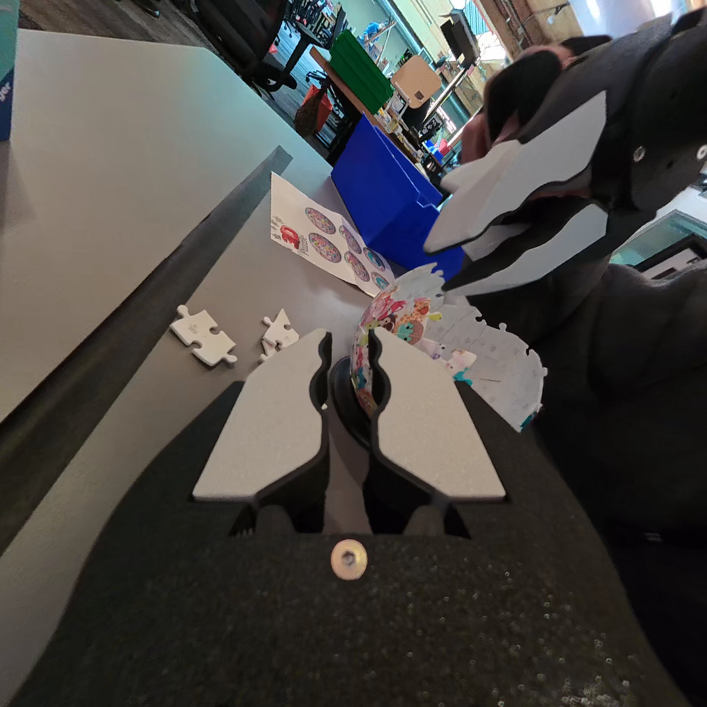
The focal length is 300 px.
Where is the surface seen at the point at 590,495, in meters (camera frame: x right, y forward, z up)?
(0.324, 0.405, -0.193)

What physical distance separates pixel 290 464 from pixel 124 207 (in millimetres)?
207

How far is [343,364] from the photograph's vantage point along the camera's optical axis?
241mm

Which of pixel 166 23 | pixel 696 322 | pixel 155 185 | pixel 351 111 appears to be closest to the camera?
pixel 155 185

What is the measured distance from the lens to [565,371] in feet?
1.24

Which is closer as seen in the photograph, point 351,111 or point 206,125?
point 206,125

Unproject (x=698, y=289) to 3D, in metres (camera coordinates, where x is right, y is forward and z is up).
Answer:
(0.346, 0.298, 0.065)

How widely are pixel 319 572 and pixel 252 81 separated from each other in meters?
2.36

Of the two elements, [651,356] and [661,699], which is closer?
[661,699]

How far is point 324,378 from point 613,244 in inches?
7.17

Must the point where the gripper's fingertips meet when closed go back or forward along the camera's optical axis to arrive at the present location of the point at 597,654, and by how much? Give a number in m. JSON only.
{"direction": "back", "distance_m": 0.103}

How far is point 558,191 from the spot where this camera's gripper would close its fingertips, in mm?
143

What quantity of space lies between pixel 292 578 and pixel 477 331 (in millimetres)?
220

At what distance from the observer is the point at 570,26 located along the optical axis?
4662 millimetres

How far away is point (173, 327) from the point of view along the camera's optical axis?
0.16 meters

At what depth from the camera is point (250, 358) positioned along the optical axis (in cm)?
18.6

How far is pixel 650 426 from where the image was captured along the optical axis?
1.058ft

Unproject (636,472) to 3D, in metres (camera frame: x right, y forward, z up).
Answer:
(0.330, 0.346, -0.138)

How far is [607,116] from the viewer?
13.0 centimetres

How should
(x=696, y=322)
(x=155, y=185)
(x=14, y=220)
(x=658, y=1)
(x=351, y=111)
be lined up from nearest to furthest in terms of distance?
(x=14, y=220) → (x=155, y=185) → (x=696, y=322) → (x=351, y=111) → (x=658, y=1)

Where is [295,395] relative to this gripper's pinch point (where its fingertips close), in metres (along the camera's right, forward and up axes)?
(-0.016, -0.055, -0.022)

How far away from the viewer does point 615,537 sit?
0.38m

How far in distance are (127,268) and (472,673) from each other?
0.21 m

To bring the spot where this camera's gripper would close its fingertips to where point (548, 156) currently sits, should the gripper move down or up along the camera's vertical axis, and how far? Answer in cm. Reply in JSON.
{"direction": "up", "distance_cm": 7.7}

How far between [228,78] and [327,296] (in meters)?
0.41

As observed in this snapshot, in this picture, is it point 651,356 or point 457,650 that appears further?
point 651,356

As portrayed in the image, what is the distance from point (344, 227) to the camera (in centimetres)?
41.4
